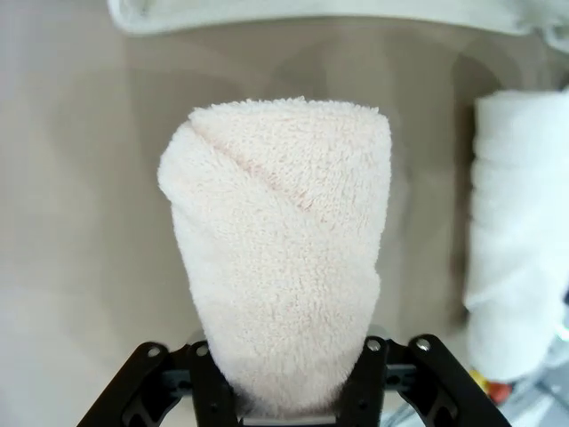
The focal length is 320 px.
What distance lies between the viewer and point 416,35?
150 mm

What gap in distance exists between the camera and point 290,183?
8.5 centimetres

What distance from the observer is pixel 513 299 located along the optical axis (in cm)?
16.2

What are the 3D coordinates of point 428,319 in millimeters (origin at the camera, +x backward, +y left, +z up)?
(-219, -110, -77)

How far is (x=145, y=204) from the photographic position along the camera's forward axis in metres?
0.144

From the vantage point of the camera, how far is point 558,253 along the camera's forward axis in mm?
143

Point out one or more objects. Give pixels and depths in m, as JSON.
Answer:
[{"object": "pale peach terry roll", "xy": [284, 258], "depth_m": 0.087}]

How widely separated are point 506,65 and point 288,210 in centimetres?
20.7

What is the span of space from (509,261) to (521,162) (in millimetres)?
60

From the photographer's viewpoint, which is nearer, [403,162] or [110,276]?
[110,276]

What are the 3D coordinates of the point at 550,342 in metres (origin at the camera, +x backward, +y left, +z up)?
(-0.159, -0.189, -0.088)

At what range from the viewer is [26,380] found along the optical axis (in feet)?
0.498

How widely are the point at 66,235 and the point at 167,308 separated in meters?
0.067

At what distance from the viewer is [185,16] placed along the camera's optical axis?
119mm

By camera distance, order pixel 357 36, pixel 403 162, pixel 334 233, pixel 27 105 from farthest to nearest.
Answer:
pixel 403 162 → pixel 357 36 → pixel 27 105 → pixel 334 233

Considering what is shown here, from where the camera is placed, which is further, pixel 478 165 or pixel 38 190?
pixel 478 165

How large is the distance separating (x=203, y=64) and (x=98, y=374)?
19.0 cm

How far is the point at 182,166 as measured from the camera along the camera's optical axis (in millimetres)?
87
